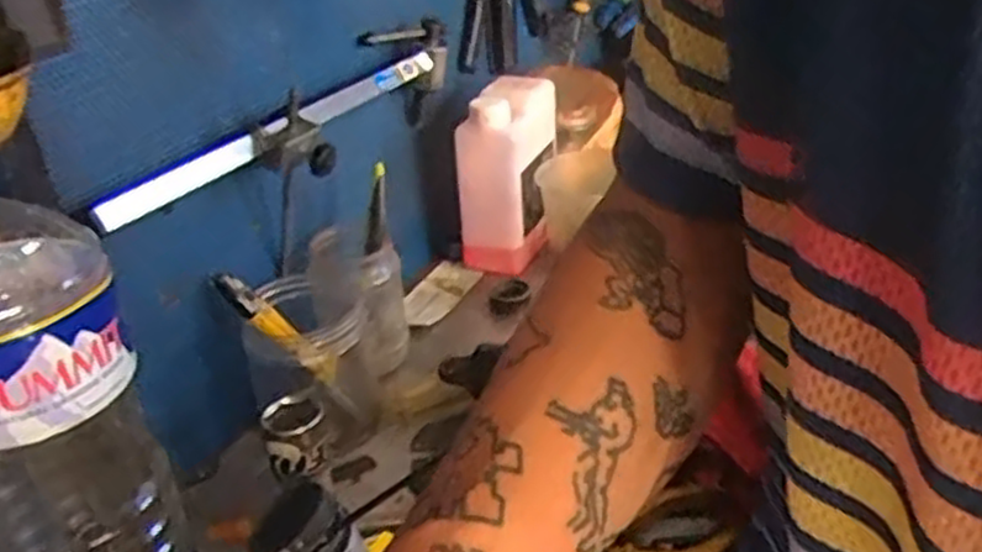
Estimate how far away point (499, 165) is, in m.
0.863
